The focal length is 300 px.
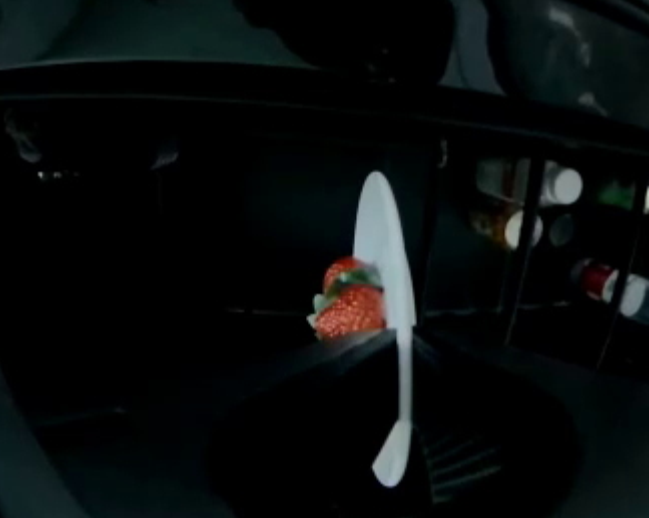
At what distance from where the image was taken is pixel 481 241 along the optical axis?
41.4 cm

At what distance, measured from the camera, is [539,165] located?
0.481 feet

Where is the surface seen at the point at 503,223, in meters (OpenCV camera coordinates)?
(0.212, -0.035, 0.320)

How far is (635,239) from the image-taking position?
191mm

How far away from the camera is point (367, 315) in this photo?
13.9cm

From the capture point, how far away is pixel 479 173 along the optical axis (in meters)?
0.367

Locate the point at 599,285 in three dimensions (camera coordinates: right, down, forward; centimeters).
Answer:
(41.9, 6.9, 36.2)

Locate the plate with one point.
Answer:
(379, 257)

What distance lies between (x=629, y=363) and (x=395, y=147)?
470 millimetres

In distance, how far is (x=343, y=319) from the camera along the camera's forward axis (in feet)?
0.466

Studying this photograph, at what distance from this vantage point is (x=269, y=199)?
0.415 meters

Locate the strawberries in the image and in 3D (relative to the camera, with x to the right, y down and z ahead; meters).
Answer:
(347, 303), at (0.010, 0.020, 0.143)

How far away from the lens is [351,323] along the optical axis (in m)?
0.140
